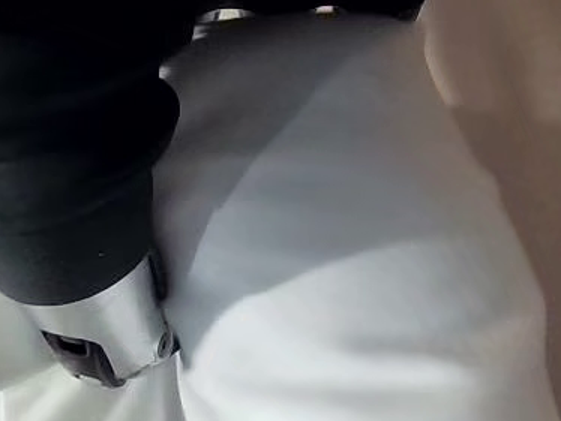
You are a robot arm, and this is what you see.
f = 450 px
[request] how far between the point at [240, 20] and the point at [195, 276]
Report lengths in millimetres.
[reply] Just about 55 millimetres.
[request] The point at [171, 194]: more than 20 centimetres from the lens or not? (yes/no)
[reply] no
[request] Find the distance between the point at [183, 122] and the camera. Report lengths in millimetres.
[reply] Somewhere near 97 millimetres.
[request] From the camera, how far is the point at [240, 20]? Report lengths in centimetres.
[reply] Its depth is about 9.8 centimetres.
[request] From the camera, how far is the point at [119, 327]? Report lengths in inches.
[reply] About 3.4 inches.
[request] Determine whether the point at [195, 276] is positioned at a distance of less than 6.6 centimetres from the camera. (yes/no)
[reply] no
